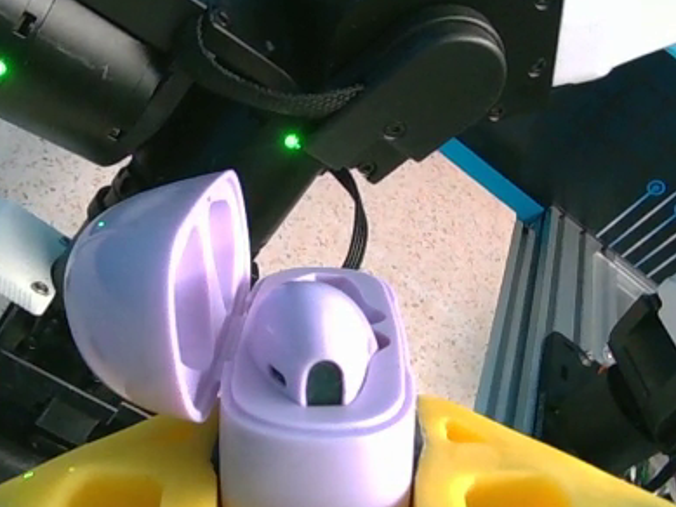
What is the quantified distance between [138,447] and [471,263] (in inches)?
21.54

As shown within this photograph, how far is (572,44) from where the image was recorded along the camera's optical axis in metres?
0.186

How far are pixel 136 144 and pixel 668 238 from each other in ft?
2.261

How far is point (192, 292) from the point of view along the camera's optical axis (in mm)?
72

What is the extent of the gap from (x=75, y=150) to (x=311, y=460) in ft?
0.513

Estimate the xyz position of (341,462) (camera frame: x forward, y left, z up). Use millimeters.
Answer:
(63, 0, -19)

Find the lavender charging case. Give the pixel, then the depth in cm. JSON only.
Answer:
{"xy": [317, 462], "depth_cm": 6.3}

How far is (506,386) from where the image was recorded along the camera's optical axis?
1.750 ft

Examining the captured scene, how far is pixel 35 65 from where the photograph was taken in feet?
0.540

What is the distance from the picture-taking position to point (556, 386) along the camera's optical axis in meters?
0.547

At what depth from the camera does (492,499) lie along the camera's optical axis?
71mm

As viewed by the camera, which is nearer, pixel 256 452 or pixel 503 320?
pixel 256 452

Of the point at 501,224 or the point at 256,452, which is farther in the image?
the point at 501,224

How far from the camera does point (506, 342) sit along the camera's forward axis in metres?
0.569

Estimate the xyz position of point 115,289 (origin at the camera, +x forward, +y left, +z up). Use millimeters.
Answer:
(66, 22, -3)

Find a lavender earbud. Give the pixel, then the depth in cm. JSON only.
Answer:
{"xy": [311, 342], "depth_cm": 6.6}

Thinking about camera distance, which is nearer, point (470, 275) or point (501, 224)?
point (470, 275)

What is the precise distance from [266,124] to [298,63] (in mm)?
20

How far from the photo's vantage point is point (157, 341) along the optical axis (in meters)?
0.065
